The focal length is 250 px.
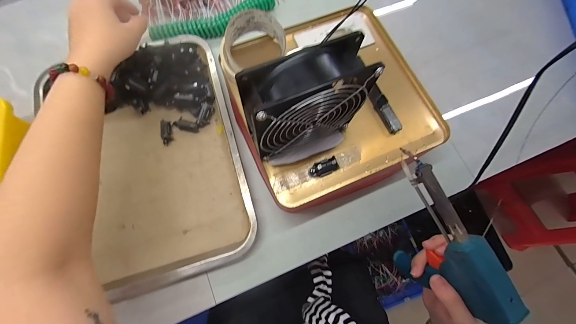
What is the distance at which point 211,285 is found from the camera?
1.035 feet

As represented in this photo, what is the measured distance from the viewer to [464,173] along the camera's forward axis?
0.38 m

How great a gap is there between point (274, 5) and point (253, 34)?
0.14 metres

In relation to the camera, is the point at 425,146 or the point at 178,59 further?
the point at 178,59

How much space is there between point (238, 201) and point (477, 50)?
777 mm

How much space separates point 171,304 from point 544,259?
1573 millimetres

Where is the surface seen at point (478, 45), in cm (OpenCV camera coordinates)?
(52.3, -31.9, 67.4)

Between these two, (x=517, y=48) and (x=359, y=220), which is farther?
(x=517, y=48)

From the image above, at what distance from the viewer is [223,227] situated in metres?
0.33

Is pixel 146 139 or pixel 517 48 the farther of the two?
pixel 517 48

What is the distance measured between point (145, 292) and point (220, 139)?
220mm

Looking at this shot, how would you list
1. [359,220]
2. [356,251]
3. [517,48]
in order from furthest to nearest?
[356,251] → [517,48] → [359,220]

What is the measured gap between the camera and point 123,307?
300mm

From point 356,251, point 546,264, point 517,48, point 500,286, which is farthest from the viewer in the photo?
point 546,264

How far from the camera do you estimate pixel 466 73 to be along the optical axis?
29.12 inches

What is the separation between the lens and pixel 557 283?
1134 mm

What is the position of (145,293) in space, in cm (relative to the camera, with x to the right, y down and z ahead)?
(-17.7, 16.4, 30.7)

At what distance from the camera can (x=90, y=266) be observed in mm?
227

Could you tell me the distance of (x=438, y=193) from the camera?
0.769 ft

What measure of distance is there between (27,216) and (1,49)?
1.355 feet

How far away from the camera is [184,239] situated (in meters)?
0.33

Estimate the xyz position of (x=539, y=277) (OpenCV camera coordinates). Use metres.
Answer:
(1.204, 0.554, 1.180)

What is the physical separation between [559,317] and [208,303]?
1.76 meters
